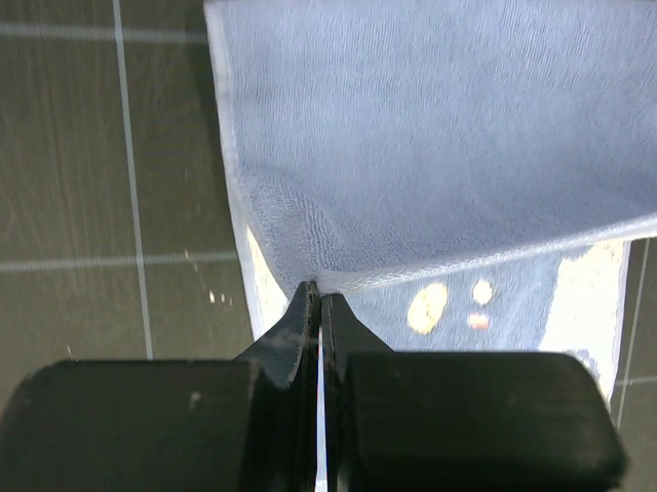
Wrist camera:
**Question:** Next: depth of the spot at (641, 77) minus depth of the spot at (63, 217).
[a] 0.06 m
[b] 0.03 m
**Answer:** b

**Question:** Guess how far the spot at (638, 207) is from the lens.
[a] 0.38 m
[b] 0.21 m
[c] 0.12 m
**Answer:** b

**Question:** what is distance of the spot at (132, 267) to the camera
[a] 0.21 m
[b] 0.05 m
[c] 0.10 m
[d] 0.45 m
**Answer:** a

